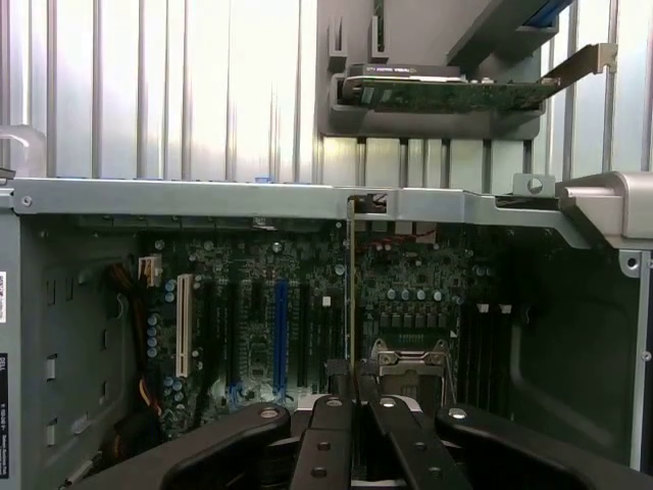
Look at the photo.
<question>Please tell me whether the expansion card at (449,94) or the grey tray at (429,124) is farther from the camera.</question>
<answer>The grey tray</answer>
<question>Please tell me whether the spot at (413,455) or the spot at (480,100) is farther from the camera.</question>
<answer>The spot at (480,100)</answer>
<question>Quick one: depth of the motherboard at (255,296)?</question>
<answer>34.6 cm</answer>
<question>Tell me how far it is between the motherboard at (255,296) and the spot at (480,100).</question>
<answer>24.4 cm</answer>
